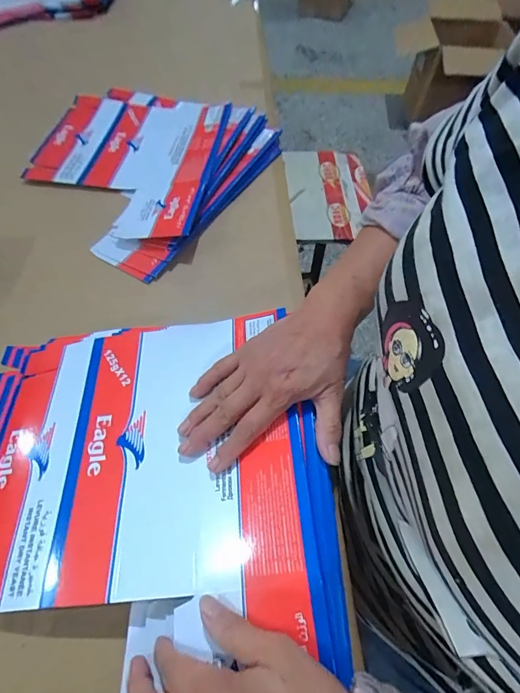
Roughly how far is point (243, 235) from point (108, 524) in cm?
39.3

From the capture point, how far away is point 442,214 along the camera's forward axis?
6.90 inches

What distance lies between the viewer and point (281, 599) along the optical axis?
241mm

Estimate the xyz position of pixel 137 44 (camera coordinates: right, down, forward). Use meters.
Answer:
(-0.184, -0.455, 0.557)

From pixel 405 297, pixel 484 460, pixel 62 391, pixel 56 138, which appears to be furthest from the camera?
pixel 56 138

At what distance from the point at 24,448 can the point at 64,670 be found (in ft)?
0.580

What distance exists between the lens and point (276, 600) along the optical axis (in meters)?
0.242

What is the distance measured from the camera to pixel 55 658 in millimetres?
280

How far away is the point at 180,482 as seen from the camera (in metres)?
0.303

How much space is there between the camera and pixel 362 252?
0.331 m

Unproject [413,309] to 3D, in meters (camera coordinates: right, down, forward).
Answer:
(0.073, -0.017, 0.175)

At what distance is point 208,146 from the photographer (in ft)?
1.958

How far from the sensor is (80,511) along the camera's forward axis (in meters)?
0.299

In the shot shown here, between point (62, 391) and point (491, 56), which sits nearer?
point (62, 391)

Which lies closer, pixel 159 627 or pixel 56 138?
pixel 159 627

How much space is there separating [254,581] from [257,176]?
1.763 feet

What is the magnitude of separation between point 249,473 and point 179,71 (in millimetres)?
804

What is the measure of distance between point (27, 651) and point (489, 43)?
2.438 meters

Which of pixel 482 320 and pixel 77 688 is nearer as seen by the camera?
pixel 482 320

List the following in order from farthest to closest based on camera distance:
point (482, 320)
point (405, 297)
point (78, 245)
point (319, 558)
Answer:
1. point (78, 245)
2. point (319, 558)
3. point (405, 297)
4. point (482, 320)

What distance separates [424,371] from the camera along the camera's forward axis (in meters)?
0.165

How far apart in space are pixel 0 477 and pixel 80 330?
0.223m

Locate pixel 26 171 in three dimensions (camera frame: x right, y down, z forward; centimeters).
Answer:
(-36.8, -27.6, 58.3)
